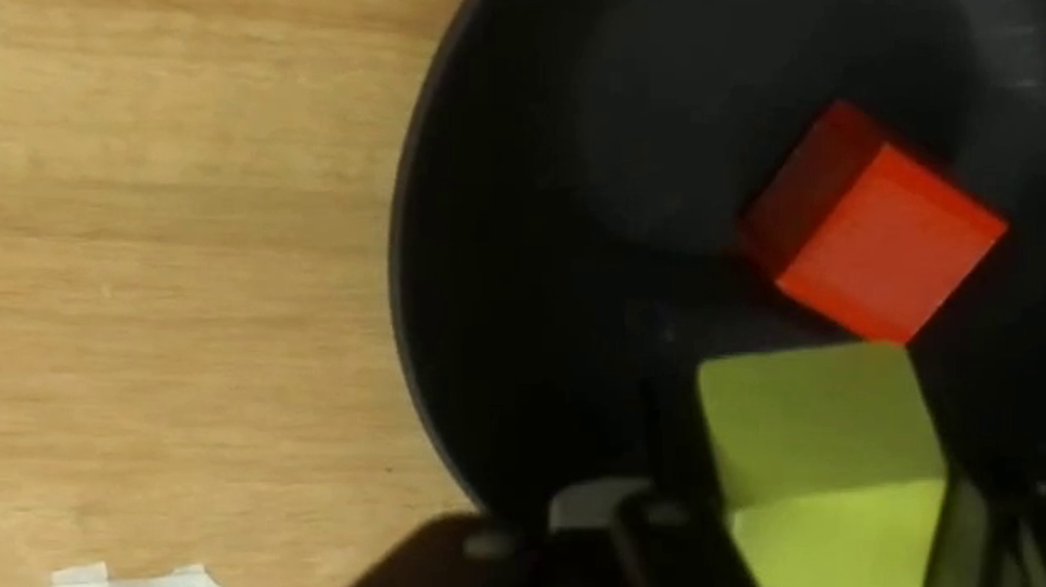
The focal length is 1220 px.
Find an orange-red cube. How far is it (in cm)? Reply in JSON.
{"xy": [869, 239], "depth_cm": 24.6}
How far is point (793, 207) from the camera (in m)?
0.257
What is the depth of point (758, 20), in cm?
25.2
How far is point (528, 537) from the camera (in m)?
0.122
